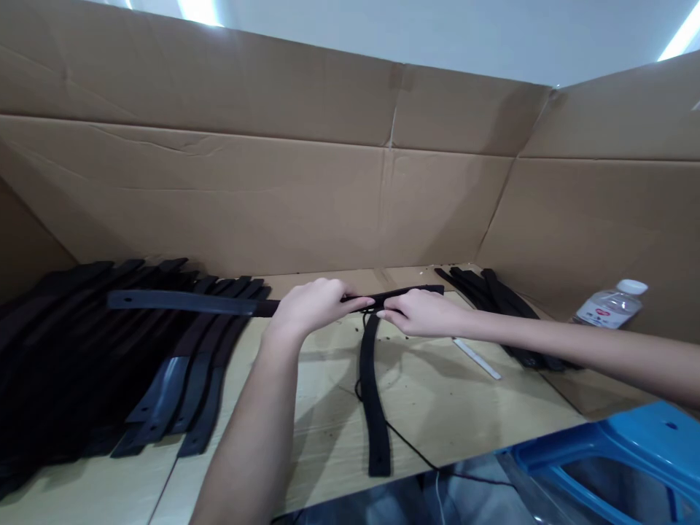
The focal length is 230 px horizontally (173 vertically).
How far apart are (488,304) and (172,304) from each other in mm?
593

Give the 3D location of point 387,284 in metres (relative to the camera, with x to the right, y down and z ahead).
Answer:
(0.113, 0.085, 0.661)

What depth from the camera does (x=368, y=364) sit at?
398 millimetres

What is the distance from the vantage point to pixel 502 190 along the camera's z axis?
23.88 inches

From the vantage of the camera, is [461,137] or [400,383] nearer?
[400,383]

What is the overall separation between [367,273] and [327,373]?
1.331ft

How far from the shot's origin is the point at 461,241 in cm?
71.6

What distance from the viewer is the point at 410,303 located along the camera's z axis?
0.869 ft

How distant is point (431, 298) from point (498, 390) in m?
0.277

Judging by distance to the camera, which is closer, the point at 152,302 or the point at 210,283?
the point at 152,302

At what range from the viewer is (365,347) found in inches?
17.08

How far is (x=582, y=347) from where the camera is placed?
17.0 cm

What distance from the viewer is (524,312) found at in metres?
0.490

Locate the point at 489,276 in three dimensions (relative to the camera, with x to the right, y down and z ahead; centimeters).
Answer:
(41.7, 5.6, 62.6)

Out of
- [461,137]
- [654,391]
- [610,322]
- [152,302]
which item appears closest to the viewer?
[654,391]

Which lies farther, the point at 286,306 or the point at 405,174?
the point at 405,174

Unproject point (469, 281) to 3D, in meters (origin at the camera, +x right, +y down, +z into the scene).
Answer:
(0.348, 0.074, 0.616)

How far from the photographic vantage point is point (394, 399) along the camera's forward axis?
338mm

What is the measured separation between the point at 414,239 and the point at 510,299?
346 mm

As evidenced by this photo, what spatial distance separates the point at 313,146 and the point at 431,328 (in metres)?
0.555

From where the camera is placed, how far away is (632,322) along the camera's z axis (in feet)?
1.141

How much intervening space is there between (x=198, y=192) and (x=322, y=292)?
1.637ft

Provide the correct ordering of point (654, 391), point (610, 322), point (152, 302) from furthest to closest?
point (610, 322)
point (152, 302)
point (654, 391)
